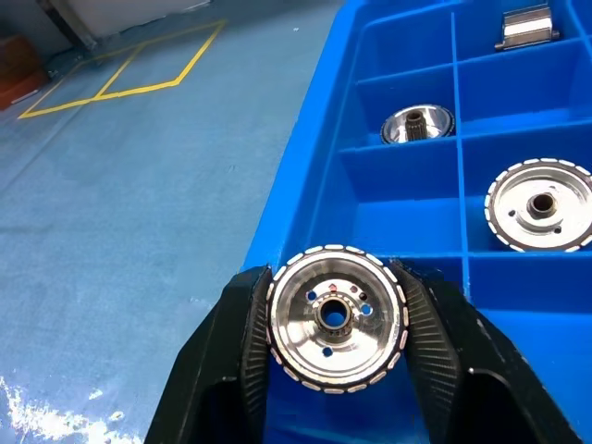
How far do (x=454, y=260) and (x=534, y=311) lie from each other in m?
0.042

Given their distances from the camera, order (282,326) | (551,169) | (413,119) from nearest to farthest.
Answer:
(282,326), (551,169), (413,119)

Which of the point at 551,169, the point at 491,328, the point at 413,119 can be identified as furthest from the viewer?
the point at 413,119

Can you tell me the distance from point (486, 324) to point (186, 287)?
163 mm

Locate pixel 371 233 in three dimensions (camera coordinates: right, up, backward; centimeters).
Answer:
(3.6, -0.5, -17.6)

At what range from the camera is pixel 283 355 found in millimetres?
89

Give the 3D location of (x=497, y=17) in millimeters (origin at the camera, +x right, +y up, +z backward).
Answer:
(103, 107, -185)

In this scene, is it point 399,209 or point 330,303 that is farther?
point 399,209

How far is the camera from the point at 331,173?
157 millimetres

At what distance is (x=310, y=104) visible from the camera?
0.164 meters

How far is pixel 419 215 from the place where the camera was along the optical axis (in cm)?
17.2

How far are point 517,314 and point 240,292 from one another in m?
0.105

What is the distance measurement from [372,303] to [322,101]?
0.337 ft

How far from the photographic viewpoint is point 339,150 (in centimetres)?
16.7

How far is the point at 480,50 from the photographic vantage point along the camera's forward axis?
0.198 meters

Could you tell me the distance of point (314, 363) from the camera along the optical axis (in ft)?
0.294

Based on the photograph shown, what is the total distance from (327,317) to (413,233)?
0.283ft

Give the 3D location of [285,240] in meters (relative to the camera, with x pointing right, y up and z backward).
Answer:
(-0.003, -0.005, -0.114)

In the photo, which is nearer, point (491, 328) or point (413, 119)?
point (491, 328)

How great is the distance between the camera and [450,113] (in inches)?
6.92

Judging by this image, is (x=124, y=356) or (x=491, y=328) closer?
(x=491, y=328)

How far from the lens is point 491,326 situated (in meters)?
0.070

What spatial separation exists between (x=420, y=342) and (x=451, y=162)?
100 mm
